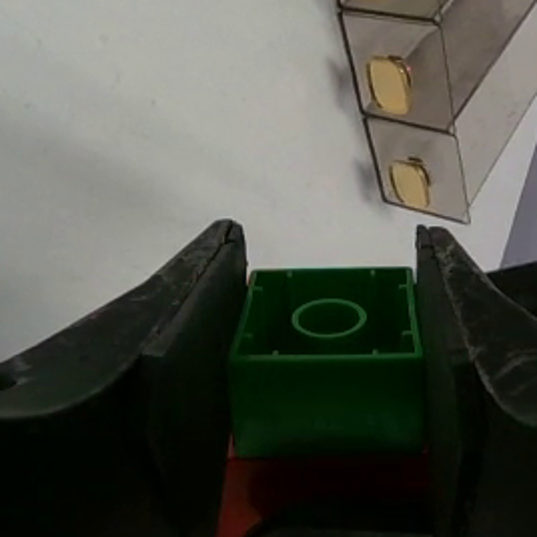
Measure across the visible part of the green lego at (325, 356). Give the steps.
True span ≈ 3.3 cm
Edges: (323, 271), (328, 453)
Span in pixels = √((328 - 323)² + (453 - 271)²) = 182 px
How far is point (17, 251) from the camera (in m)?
0.30
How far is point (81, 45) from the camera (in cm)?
31.2
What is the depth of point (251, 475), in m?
0.13
